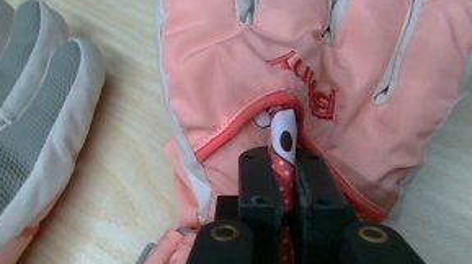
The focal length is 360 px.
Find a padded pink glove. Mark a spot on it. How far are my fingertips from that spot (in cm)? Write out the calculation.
Where the fingertips would meet: at (270, 170), depth ≈ 11.2 cm
Padded pink glove: at (365, 64), depth ≈ 11.3 cm
Ahead = object depth - fingertip depth = 11.3 - 11.2 = 0.1 cm
Right of the fingertips ≈ 3.0 cm
Down from the fingertips ≈ -3.4 cm
Straight-line distance = √(ahead² + right² + down²) = √(0.1² + 3.0² + (-3.4)²) = 4.5 cm
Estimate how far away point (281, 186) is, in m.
0.091
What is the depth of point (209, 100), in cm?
11.1
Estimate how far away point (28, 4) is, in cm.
18.2
